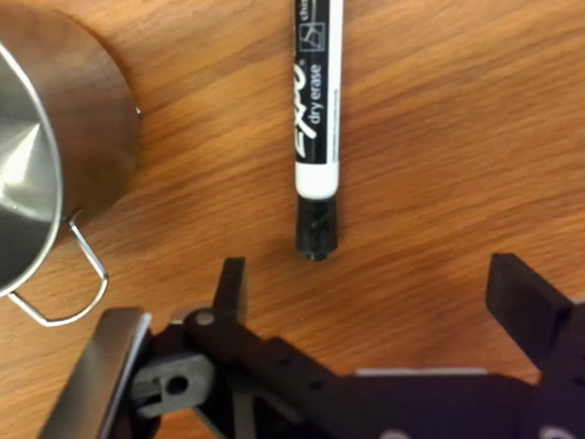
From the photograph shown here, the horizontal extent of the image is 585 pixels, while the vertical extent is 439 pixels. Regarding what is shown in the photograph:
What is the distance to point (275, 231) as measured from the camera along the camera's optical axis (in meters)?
0.21

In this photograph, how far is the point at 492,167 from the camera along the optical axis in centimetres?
19.0

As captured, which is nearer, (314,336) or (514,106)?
(514,106)

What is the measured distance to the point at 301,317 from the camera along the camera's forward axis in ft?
0.73

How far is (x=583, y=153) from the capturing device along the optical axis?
0.19 m

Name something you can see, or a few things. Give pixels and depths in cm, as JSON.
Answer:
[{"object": "marker", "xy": [317, 109], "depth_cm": 17.3}]

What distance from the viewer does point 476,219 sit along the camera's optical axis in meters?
0.20

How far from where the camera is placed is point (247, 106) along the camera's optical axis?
0.19 meters

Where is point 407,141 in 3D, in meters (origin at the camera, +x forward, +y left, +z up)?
(0.189, -0.048, 0.033)

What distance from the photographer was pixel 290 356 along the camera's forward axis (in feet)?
0.30

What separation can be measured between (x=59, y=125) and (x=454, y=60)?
0.14 meters

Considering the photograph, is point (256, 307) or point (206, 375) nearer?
point (206, 375)

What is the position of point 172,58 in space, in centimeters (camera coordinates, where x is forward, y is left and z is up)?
(18.3, 4.9, 6.6)

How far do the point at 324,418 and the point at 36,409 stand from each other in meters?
0.25

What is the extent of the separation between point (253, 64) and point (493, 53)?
0.311ft

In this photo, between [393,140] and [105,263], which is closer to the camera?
[393,140]

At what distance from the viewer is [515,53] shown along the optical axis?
174 millimetres
